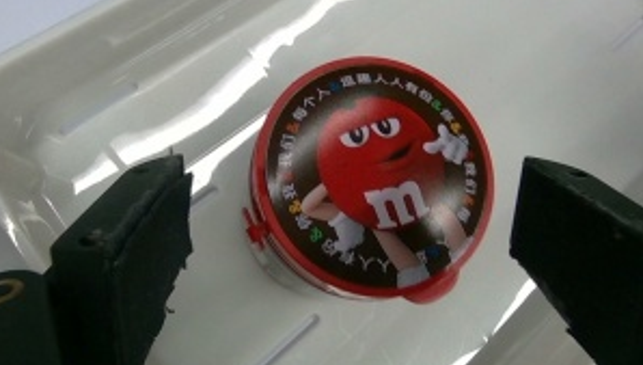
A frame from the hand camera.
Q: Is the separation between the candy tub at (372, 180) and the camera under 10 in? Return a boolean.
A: True
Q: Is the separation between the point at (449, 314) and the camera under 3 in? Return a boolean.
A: False
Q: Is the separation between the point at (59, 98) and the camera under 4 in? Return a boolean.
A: False
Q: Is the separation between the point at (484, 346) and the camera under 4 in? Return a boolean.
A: False
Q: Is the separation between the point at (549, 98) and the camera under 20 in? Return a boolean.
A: True
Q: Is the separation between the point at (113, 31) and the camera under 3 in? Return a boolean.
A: False
